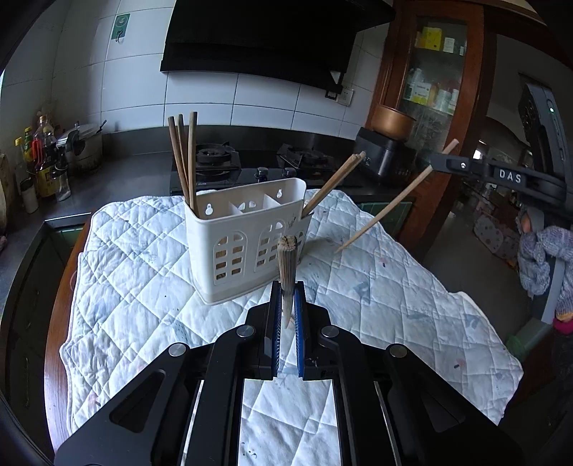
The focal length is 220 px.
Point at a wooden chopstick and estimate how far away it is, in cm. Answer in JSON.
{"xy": [172, 128], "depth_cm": 19.2}
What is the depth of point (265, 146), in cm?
109.2
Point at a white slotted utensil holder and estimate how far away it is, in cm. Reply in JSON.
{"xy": [235, 233], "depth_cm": 25.2}
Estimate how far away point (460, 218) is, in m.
3.369
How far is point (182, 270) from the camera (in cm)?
33.5
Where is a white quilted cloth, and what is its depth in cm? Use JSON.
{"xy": [136, 303], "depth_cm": 26.0}
